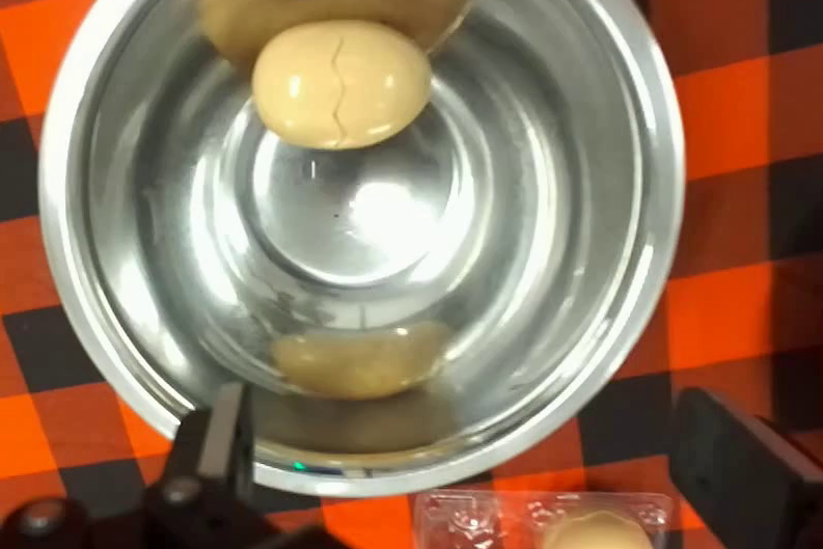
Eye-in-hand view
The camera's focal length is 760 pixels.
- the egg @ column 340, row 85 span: 64 millimetres
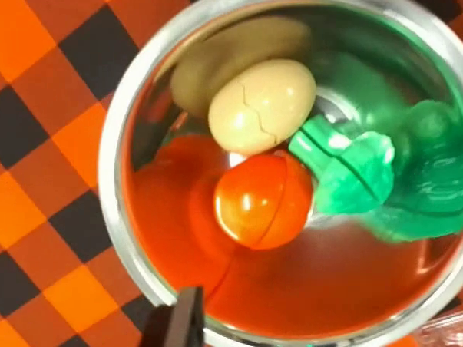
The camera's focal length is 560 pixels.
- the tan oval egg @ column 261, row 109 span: 64 millimetres
